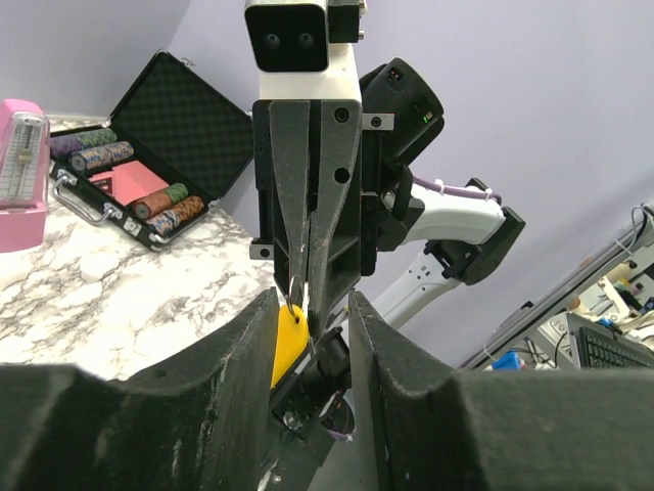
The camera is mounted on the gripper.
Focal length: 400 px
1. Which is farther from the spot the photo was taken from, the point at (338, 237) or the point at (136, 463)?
The point at (338, 237).
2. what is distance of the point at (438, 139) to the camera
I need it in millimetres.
It's 808 mm away.
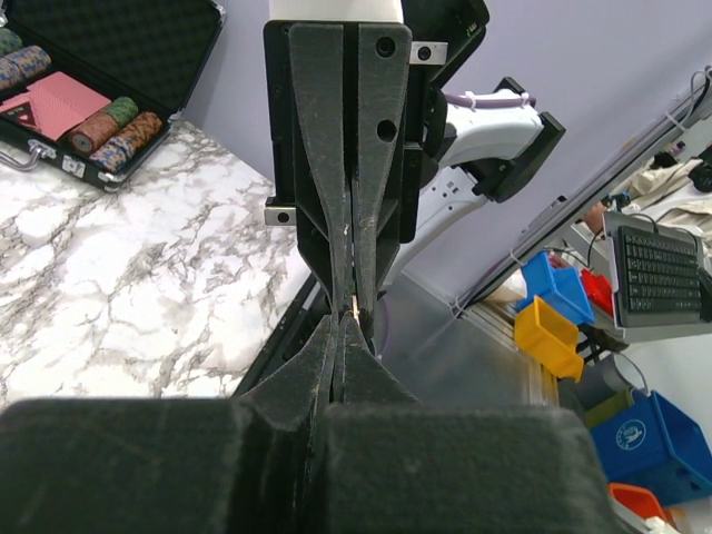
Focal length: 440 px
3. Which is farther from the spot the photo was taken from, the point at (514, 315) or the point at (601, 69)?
The point at (514, 315).
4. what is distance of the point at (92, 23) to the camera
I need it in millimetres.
It's 722 mm away.
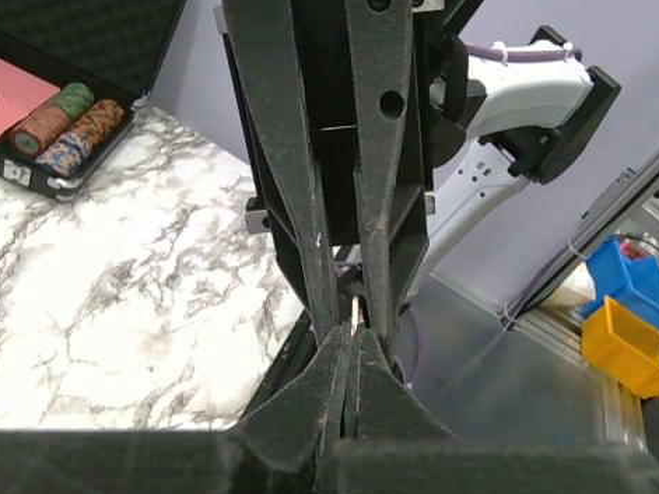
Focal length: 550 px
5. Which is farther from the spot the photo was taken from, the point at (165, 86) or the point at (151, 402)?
The point at (165, 86).
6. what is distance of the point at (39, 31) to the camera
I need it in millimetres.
It's 811 mm away.
